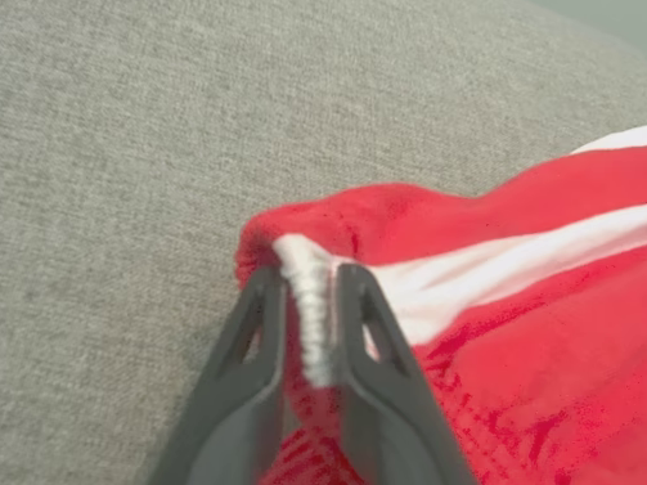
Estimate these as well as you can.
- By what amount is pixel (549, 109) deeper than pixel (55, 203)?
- roughly 0.094 m
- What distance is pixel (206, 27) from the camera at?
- roughly 0.180 m
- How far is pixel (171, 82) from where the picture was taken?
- roughly 0.162 m
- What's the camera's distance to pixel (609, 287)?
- roughly 0.167 m
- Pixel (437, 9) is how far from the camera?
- roughly 0.236 m
